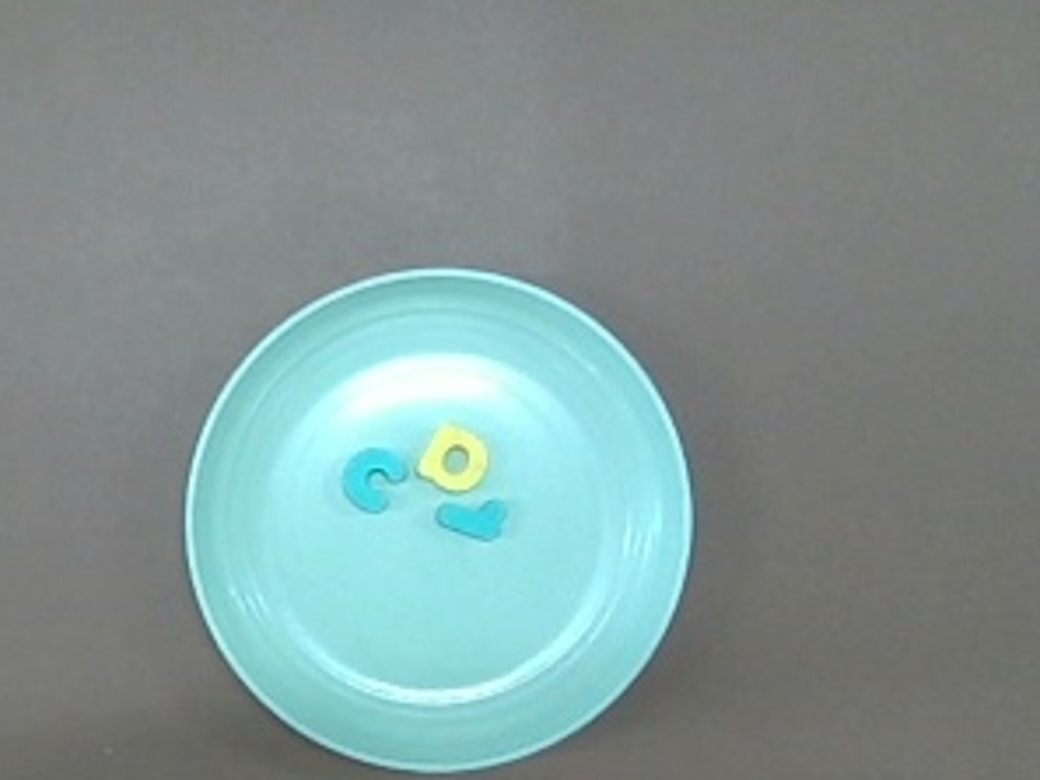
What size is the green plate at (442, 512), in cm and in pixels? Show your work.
Real span: about 19.8 cm
Edge pixels: (187, 521), (691, 521)
Apparent span = 691 - 187 = 504 px
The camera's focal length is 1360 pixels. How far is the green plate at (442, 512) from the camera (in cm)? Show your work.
Distance = focal length * real span / apparent span = 1360 * 19.8 / 504 = 53.4 cm
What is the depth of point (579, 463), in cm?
54.9
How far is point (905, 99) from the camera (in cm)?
54.6
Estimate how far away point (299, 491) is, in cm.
55.0
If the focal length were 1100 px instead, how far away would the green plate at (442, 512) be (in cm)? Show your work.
Distance = focal length * real span / apparent span = 1100 * 19.8 / 504 = 43.2 cm
